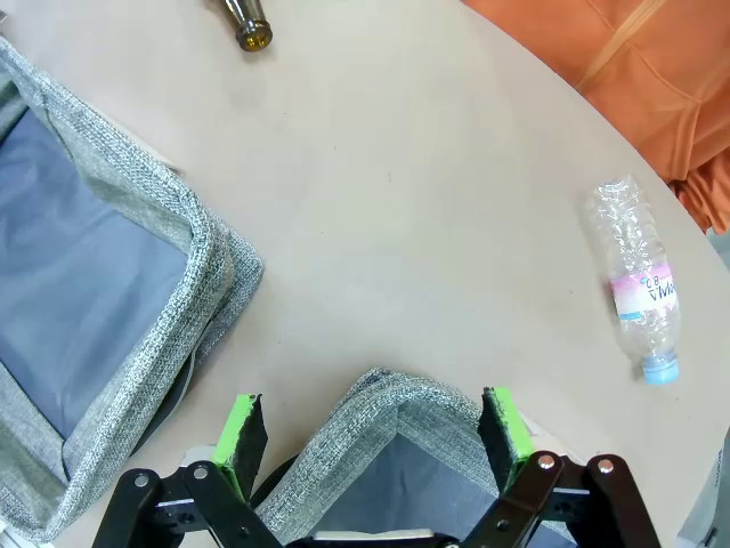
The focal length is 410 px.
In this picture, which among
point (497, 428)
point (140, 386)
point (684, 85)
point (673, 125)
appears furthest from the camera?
point (673, 125)

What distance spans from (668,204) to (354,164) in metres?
0.323

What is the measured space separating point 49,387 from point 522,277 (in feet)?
1.176

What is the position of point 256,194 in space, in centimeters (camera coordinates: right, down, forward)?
(-7.6, -6.1, 27.4)

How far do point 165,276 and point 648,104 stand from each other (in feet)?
1.426

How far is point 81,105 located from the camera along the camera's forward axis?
16.0 cm

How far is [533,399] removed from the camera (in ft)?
0.923

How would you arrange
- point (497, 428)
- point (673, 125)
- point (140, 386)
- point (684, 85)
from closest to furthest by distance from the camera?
point (497, 428) → point (140, 386) → point (684, 85) → point (673, 125)

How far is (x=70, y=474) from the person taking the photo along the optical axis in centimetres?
20.6

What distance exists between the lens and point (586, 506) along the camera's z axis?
87 mm

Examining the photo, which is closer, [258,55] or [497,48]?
[258,55]

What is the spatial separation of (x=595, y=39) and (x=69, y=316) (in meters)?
0.489

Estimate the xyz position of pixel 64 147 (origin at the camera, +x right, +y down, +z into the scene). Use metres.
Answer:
(-0.231, -0.103, 0.244)

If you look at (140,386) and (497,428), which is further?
(140,386)

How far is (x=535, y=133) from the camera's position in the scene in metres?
0.317

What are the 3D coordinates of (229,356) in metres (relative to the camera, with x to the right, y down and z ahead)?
(-0.089, 0.049, 0.257)

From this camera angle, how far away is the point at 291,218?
27.6 cm

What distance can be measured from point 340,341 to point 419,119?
0.180 metres

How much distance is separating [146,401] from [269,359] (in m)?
0.099

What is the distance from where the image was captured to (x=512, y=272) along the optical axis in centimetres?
29.3

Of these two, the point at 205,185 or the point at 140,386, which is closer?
the point at 140,386

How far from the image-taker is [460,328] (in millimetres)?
281

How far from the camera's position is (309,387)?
261 millimetres
